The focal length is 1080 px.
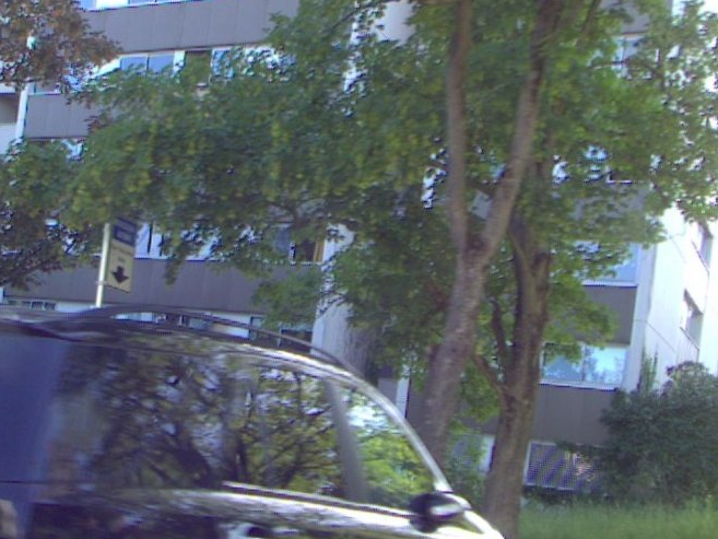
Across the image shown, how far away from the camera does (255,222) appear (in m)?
12.8

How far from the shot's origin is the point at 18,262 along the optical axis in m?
19.7

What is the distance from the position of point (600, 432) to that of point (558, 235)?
18772mm

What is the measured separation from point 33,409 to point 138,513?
15.5 inches

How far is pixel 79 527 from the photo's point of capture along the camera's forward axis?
8.23ft

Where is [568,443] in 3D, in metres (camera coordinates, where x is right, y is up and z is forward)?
(6.07, -4.96, 32.45)

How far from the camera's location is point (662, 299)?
34590 millimetres

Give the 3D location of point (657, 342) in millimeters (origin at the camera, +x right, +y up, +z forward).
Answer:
(8891, -2251, 34371)

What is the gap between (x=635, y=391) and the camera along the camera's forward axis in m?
31.9

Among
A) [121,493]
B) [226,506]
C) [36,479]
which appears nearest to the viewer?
[36,479]

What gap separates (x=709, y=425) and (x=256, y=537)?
29518 millimetres

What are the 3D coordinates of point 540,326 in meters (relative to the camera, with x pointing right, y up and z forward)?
(2.17, -0.70, 13.69)

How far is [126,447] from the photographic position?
2818mm

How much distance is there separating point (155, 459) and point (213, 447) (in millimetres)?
260

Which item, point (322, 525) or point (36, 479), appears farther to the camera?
point (322, 525)

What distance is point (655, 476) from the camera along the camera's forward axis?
30.2 meters

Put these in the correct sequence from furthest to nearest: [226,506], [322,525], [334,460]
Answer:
[334,460] > [322,525] > [226,506]

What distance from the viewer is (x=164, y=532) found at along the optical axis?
2.87m

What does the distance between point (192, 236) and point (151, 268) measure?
26.3 meters

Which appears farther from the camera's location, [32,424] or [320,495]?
[320,495]

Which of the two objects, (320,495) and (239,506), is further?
(320,495)

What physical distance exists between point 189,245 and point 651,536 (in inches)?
341

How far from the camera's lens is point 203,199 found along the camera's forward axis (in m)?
11.6
